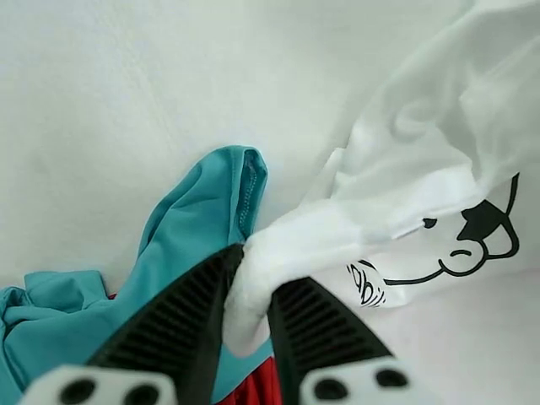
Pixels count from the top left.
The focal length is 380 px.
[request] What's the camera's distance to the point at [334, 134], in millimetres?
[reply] The camera is 257 mm from the point at [334, 134].
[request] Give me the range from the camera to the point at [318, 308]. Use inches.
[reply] Approximately 4.0 in.
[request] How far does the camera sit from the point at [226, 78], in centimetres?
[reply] That's 27.0 cm.
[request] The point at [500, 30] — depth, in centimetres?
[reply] The point at [500, 30] sits about 21.2 cm away.
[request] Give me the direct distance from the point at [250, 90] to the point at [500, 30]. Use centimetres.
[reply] About 15.4 cm, straight-line.
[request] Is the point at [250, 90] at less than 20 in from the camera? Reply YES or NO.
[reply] YES
